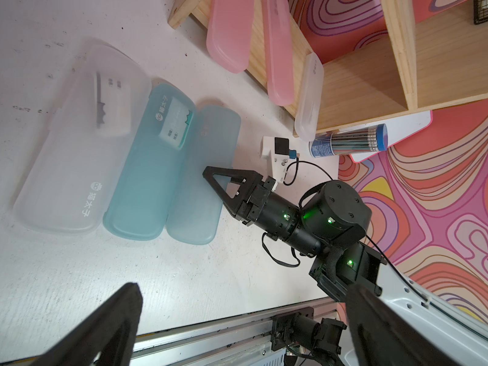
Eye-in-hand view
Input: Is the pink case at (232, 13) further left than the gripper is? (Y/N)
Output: Y
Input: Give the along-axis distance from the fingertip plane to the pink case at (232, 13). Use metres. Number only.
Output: 0.333
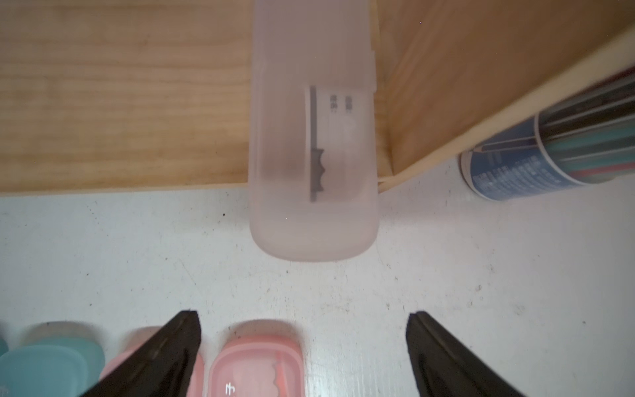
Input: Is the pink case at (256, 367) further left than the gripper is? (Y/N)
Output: Y
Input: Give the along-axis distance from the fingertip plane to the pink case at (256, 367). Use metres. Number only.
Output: 0.040
